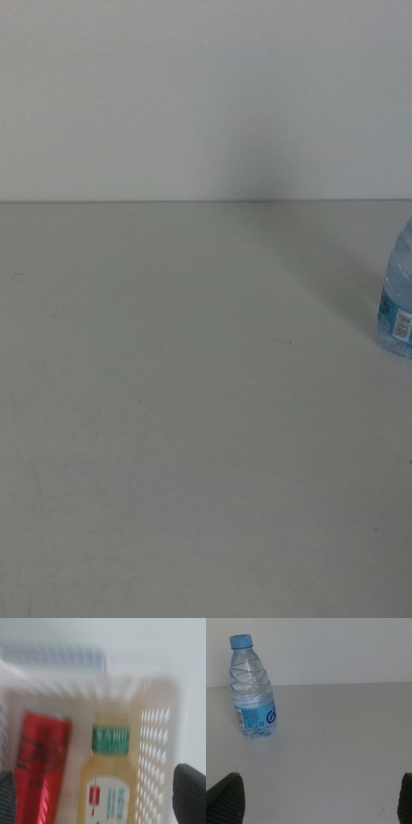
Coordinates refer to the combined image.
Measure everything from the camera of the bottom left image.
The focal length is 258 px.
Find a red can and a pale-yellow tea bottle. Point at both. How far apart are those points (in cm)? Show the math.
Red can: at (39, 767), depth ~ 26.2 cm
Pale-yellow tea bottle: at (108, 781), depth ~ 24.8 cm
Difference across the image ~ 7.0 cm
Depth difference = 26.2 - 24.8 = 1.4 cm
Distance = sqrt(difference across the image**2 + depth difference**2) = sqrt(7.0**2 + 1.4**2) = 7.1 cm
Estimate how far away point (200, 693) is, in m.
0.313
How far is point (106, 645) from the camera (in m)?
0.322
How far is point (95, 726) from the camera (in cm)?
25.8
